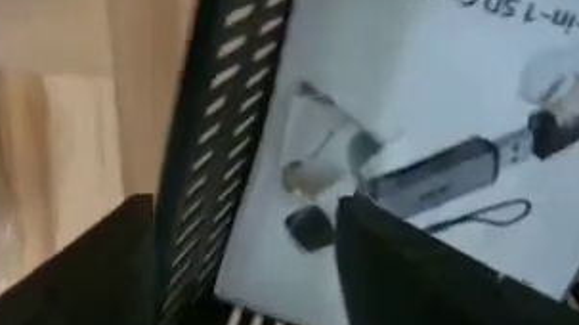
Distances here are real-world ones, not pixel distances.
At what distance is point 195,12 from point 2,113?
113 mm

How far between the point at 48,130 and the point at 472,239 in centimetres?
13.1

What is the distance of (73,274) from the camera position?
72 mm

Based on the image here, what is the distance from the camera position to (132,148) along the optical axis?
0.192 m

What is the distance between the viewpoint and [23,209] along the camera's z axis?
211 mm

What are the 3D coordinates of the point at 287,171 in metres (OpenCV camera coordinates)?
(-0.001, 0.002, 0.166)

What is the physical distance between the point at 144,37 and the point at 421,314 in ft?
0.414

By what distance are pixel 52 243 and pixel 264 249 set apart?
8.5 centimetres

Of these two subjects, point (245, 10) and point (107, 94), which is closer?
point (245, 10)

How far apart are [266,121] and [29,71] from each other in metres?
0.083

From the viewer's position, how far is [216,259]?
177mm

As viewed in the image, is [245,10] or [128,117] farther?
[128,117]

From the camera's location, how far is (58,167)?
20.0cm

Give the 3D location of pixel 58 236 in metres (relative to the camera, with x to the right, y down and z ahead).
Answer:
(-0.082, 0.026, 0.212)

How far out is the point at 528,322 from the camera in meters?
0.069

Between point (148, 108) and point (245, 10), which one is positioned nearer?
point (245, 10)

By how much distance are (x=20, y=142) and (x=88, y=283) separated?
0.483 feet

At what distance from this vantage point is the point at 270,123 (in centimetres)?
16.3

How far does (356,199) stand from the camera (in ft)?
0.357

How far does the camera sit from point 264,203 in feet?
0.566

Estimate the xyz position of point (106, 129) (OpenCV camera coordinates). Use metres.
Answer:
(-0.058, -0.011, 0.191)
